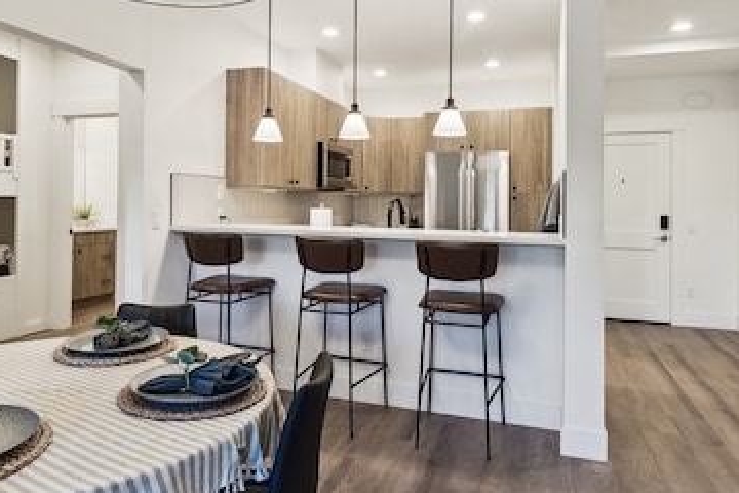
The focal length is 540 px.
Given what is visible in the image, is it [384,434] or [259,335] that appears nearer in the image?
[384,434]

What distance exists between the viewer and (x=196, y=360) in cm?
150

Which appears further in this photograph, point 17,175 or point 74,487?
point 17,175

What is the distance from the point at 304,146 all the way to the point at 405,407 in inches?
98.0

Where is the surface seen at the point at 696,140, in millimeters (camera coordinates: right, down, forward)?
(3295, -1095, 5503)

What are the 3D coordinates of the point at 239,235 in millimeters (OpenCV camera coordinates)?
(-819, -85, 3353)

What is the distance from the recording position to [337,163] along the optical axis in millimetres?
5530

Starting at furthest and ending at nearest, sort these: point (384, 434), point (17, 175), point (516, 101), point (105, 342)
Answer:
point (516, 101) → point (17, 175) → point (384, 434) → point (105, 342)

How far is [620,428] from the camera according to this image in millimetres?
3222

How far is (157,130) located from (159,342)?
6.97 ft

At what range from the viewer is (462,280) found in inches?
111

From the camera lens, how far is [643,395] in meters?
3.75

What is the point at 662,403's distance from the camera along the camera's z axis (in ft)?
11.8

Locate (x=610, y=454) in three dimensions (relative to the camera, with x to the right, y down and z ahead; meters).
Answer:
(1.21, 1.03, 2.90)

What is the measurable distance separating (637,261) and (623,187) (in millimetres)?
786

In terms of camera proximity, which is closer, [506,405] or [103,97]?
[506,405]

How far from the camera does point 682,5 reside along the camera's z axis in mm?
3910

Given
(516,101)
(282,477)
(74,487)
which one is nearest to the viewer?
(74,487)

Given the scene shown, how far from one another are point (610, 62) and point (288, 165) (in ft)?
10.4

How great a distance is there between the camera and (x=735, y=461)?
2.85 meters

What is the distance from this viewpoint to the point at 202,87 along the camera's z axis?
3.94m

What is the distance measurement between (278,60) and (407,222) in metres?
2.55

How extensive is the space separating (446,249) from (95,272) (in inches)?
205
